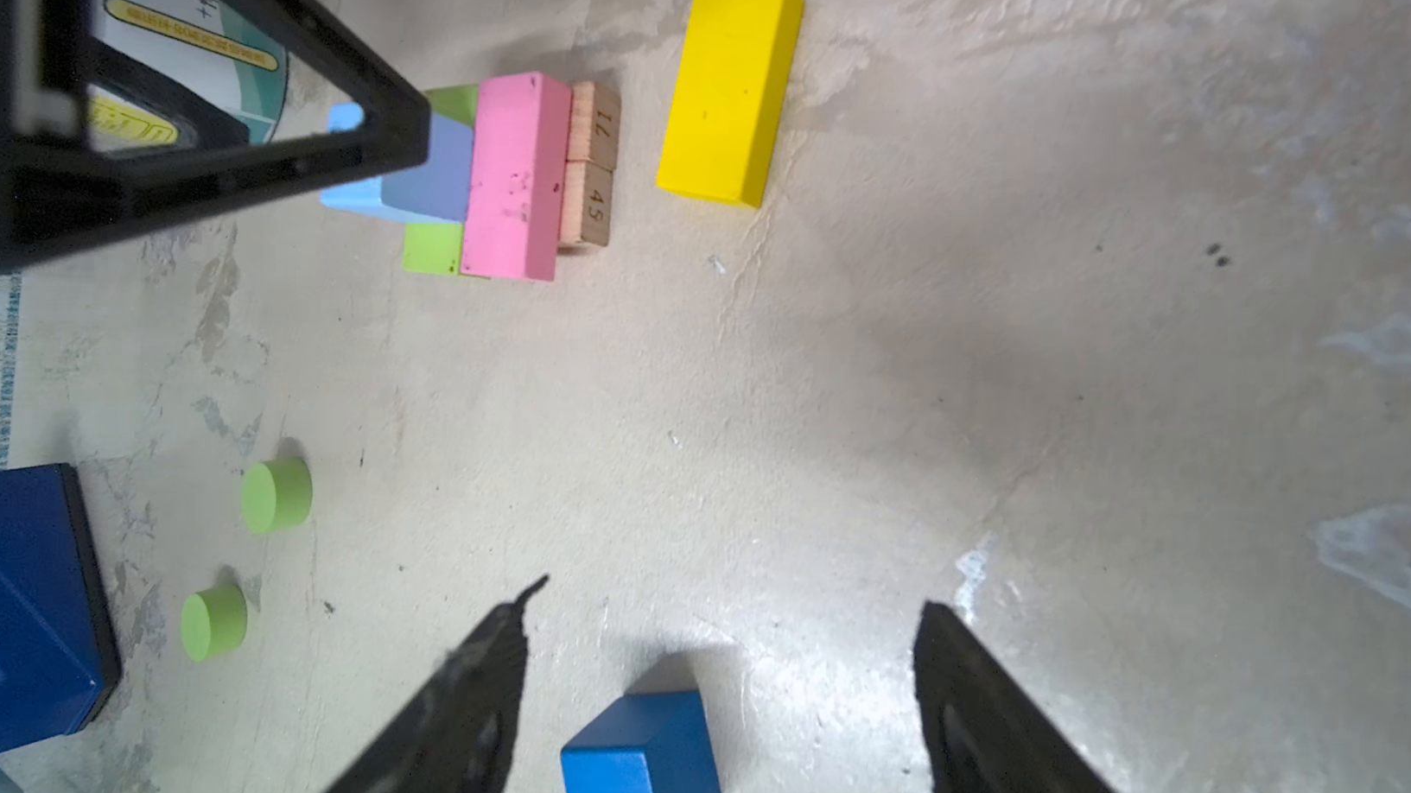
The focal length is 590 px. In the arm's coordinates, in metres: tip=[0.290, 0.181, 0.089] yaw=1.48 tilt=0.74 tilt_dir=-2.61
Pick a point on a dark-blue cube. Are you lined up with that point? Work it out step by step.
Dark-blue cube: pixel (642, 753)
Spot straight below the gripper: (844, 538)
Offset right in the picture ~ -0.047 m
Offset up in the picture ~ -0.049 m
Picture right, in the arm's axes = (cos(yaw), sin(yaw)) = (cos(1.48), sin(1.48)) = (0.091, 0.996)
Picture up, in the arm's axes = (-sin(yaw), cos(yaw)) = (-0.996, 0.091)
Move = offset right * picture right + offset up * picture up = -0.047 * (0.091, 0.996) + (-0.049) * (-0.996, 0.091) = (0.045, -0.051) m
Goal = tip + move = (0.290, 0.181) + (0.045, -0.051) = (0.335, 0.130) m
Length of the move = sqrt(0.045**2 + (-0.051)**2) = 0.068 m
Lined up (within 0.02 m)? 0.068 >= 0.02, so no
